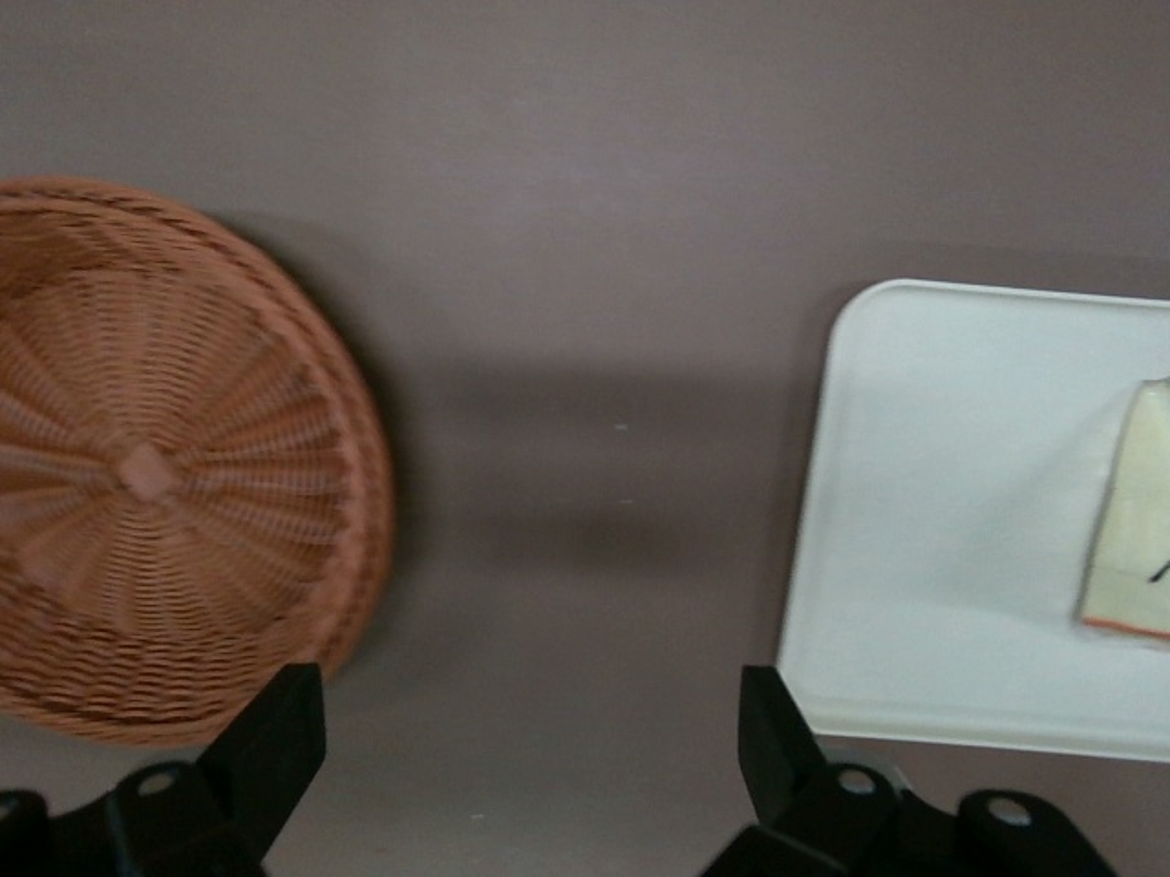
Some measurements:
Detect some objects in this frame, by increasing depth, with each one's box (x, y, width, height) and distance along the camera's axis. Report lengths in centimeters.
white plastic tray: [779, 280, 391, 480]; 38.4 cm
brown wicker basket: [0, 179, 391, 566]; 39.4 cm

